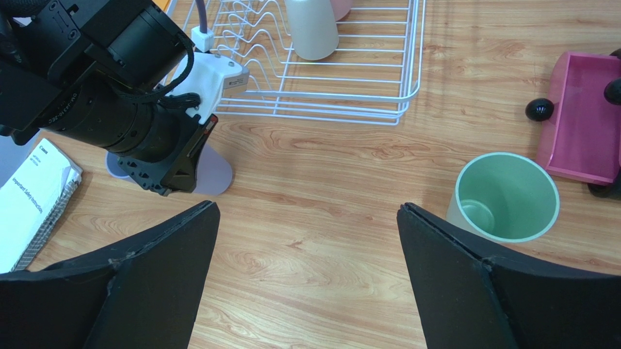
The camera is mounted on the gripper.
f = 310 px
<question>Turn this photo upside down. Is the sage green cup then to the left or right of the gripper?</question>
<answer>left</answer>
<question>Which way, right or left, is the wrong direction to pan the camera to centre the sage green cup?</question>
<answer>left</answer>
